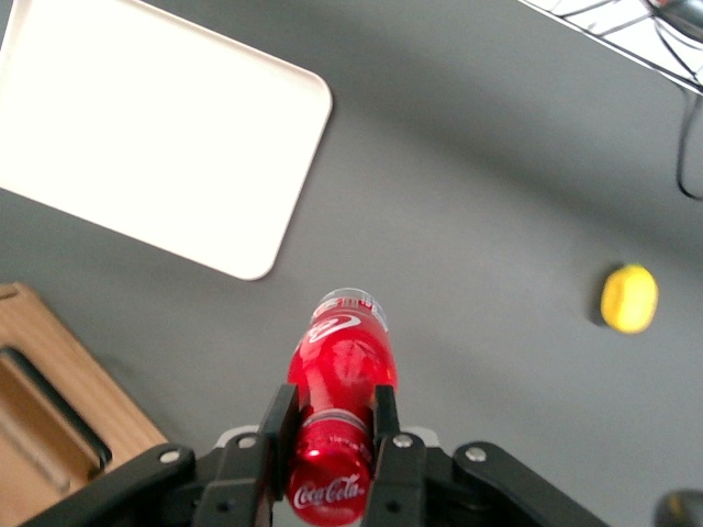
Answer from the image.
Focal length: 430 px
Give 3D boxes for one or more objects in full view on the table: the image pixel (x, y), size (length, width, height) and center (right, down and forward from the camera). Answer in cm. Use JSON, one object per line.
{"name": "yellow block", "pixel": [629, 295], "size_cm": [8.6, 5.6, 3.8], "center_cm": [35.7, 4.4, 53.9]}

